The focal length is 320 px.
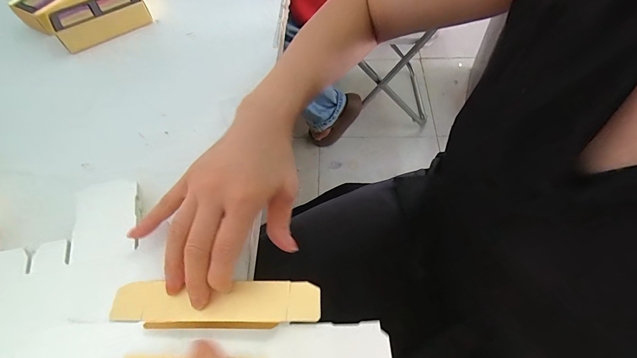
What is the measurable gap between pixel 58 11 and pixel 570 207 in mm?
653

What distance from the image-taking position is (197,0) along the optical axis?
842mm

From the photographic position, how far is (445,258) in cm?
37.8

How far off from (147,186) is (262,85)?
0.149 metres

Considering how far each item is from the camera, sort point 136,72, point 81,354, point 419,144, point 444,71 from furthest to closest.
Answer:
point 444,71, point 419,144, point 136,72, point 81,354

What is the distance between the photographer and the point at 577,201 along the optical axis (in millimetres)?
321

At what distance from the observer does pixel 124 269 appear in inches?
10.25

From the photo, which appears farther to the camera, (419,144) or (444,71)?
(444,71)

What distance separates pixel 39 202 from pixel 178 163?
0.434 ft

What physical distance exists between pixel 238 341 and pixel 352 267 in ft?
0.661

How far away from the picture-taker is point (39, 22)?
16.97 inches

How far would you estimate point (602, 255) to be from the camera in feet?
0.956

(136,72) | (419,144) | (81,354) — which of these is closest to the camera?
(81,354)

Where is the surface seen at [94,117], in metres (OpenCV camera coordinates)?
(-0.258, -0.071, 0.367)

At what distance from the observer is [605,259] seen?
0.947 feet

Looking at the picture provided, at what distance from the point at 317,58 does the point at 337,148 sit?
34.18 inches

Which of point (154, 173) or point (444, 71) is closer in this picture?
point (154, 173)

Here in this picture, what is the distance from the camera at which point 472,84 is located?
52.90 inches

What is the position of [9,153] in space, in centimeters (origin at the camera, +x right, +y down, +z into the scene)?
(-33.6, -2.7, 34.6)

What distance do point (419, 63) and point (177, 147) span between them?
1.294m

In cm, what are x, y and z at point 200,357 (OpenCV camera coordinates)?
(-6.8, 10.3, 18.4)

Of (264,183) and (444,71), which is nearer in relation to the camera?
(264,183)

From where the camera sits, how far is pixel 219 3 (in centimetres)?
92.1
